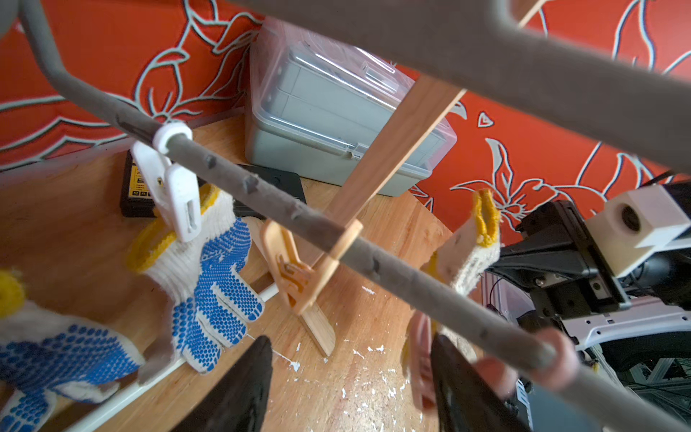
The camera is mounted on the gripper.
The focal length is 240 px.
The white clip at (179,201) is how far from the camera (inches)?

~5.3 in

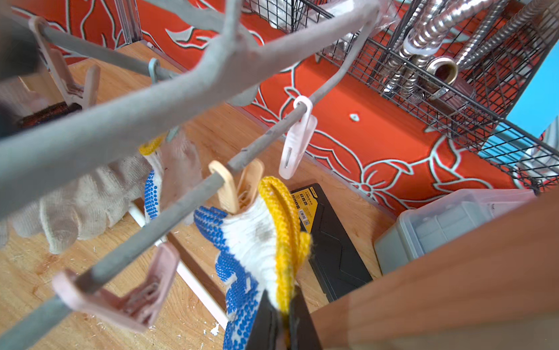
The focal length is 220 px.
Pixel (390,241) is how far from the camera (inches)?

~15.9 in

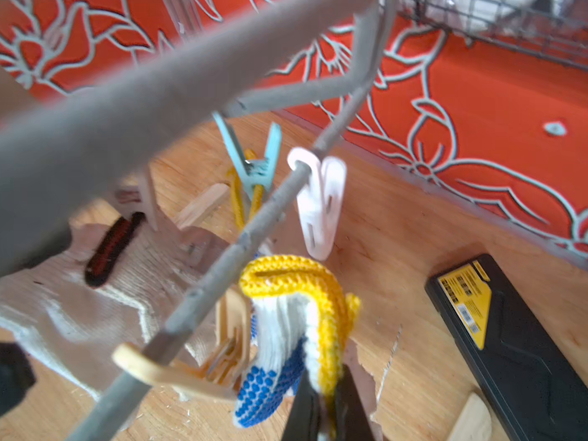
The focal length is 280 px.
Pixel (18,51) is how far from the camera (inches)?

~17.8 in

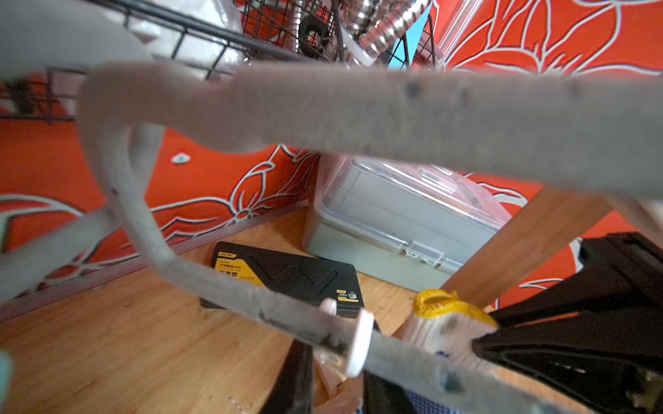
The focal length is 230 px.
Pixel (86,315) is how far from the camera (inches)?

~9.8 in

